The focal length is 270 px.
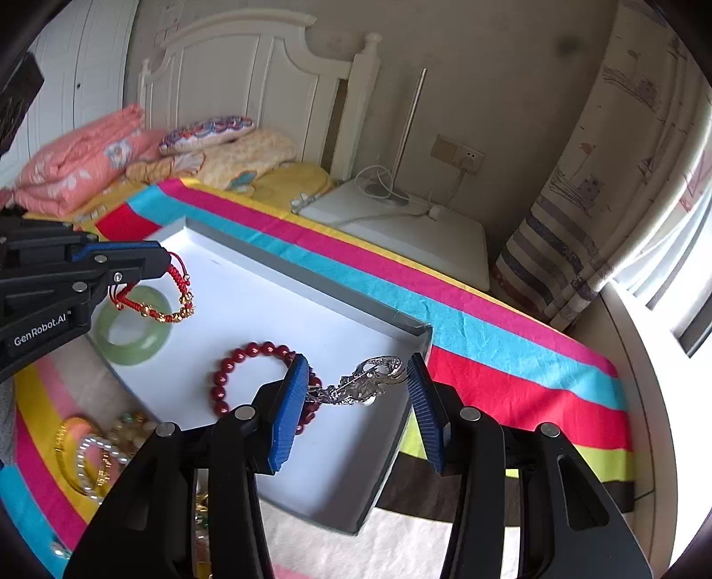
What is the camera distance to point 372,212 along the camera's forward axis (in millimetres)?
747

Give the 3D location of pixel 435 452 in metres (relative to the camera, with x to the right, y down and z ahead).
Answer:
(0.023, 0.046, 0.069)

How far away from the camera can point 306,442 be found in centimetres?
15.9

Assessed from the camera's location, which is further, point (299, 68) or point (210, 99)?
point (210, 99)

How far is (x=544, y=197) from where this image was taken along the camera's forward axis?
22.01 inches

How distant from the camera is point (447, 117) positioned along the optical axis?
0.741 metres

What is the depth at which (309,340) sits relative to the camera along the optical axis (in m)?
0.219

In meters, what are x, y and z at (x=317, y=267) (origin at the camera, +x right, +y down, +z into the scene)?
(-0.044, -0.030, 0.296)

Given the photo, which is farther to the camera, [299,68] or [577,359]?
[299,68]

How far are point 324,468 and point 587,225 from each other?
71.5 cm

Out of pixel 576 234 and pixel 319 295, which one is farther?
pixel 576 234

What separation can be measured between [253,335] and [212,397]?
6.5cm

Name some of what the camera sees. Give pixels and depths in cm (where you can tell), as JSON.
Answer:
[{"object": "pearl bracelet", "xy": [96, 468]}, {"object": "yellow bangle", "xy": [67, 450]}, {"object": "shallow grey-rimmed white tray", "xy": [249, 290], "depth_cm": 24.3}, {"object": "pale green jade bangle", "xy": [134, 330]}, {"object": "silver filigree brooch", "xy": [365, 381], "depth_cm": 12.9}, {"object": "bright striped cloth", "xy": [490, 339], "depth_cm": 27.1}]

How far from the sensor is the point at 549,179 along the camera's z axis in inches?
21.81

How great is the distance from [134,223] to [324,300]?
30.6 cm

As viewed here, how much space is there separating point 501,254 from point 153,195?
818mm

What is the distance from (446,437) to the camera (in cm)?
6.8

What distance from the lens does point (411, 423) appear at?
186 mm
